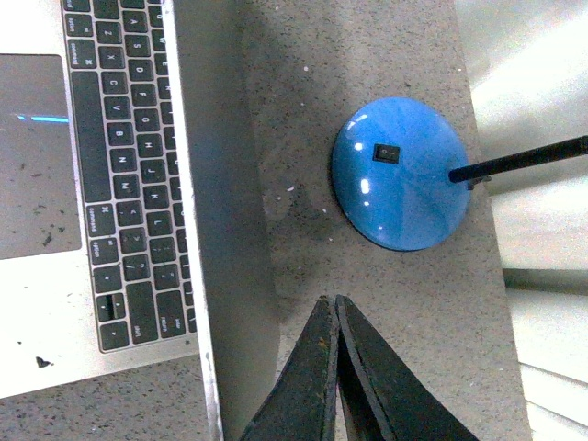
1. How far back from the lens is the spot at (205, 271)? [centimeters] Roughly is fine. Format: JSON
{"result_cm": 9}
2. Give me the range from the camera to the black rod @ (524, 158). [centimeters] Roughly is fine. Format: JSON
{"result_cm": 25}
3. For the lid @ (401, 193) and the keyboard @ (120, 138), which is farther from the camera? Format: JSON
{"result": "lid"}
4. the spot at (96, 422) further from lens than the spot at (390, 216)
Format: JSON
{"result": false}
